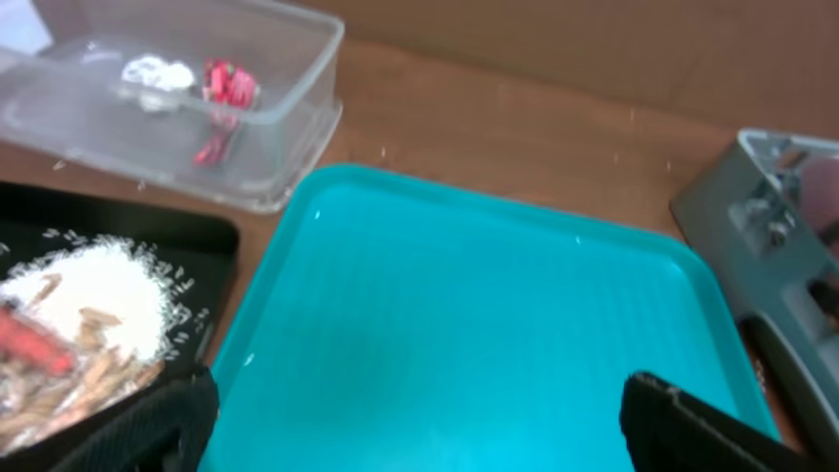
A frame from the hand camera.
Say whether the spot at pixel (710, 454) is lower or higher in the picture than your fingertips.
lower
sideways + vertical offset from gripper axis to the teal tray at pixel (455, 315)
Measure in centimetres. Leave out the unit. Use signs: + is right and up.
2.9, -13.8
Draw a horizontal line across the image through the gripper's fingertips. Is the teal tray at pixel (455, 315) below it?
no
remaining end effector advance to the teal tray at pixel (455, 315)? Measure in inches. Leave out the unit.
8.4
